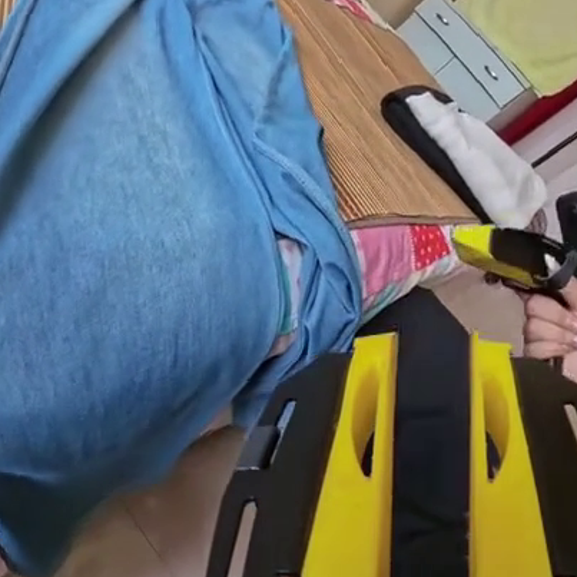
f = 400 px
Operator: What is the depth value of the spot at pixel (448, 78)?
Robot: Around 232.7 centimeters.
Operator: Is the spot at pixel (129, 377) further back in the scene than the spot at pixel (438, 148)? Yes or no?
Robot: no
Operator: Quick check: how far is the spot at pixel (438, 148) from the spot at pixel (529, 463)?
Robot: I get 93.6 centimeters.
Operator: What is the distance between the camera and the spot at pixel (473, 39)?
Robot: The spot at pixel (473, 39) sits about 220.0 centimeters away.
Operator: How far is the spot at pixel (358, 308) from where the picture was taken?
Robot: 41.3 centimeters or so.
Operator: Can you tell me which is farther away, the spot at pixel (176, 194) or the spot at pixel (529, 463)?
Robot: the spot at pixel (176, 194)
Operator: dist the spot at pixel (358, 308) to the spot at pixel (176, 194)?
Robot: They're about 20.7 centimeters apart.
Operator: Q: distance between the spot at pixel (448, 78) and the spot at pixel (473, 39)?
Robot: It's about 31.6 centimeters.
